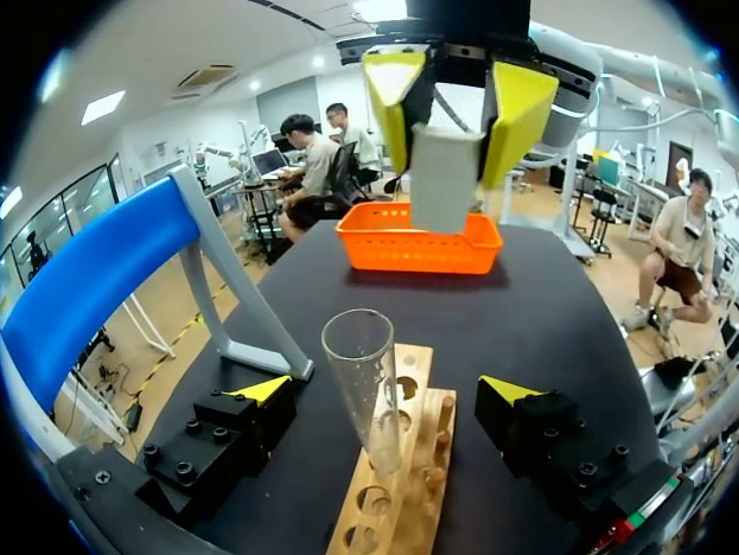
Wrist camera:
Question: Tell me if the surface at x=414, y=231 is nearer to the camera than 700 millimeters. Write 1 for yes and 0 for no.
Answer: 1

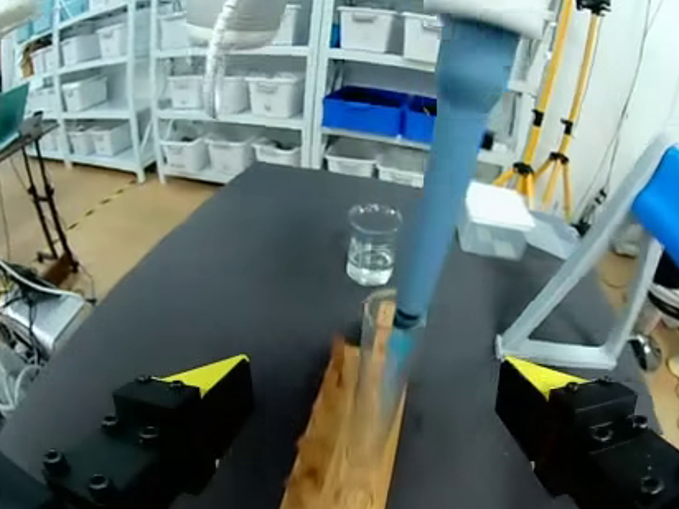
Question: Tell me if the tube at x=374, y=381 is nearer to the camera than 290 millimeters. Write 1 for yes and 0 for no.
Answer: 1

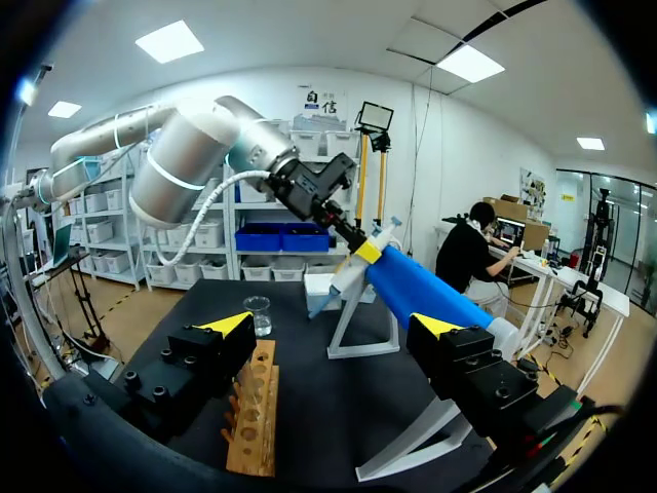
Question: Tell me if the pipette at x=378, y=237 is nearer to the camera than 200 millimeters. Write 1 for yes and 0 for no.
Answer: 0

